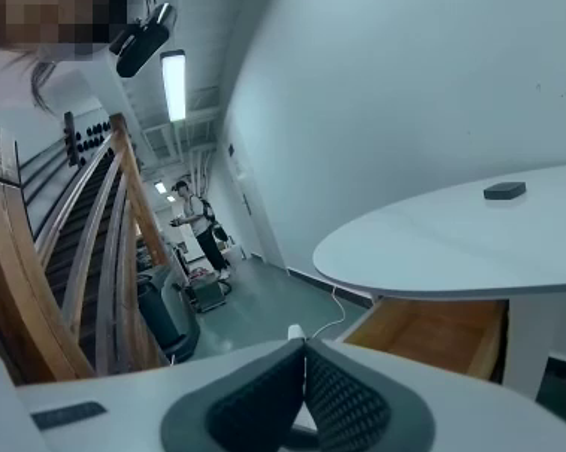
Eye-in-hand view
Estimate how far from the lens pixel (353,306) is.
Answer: 1.51m
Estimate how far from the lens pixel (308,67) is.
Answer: 1.13m
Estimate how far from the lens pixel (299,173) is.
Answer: 1.68m
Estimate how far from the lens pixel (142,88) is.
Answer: 2.18m
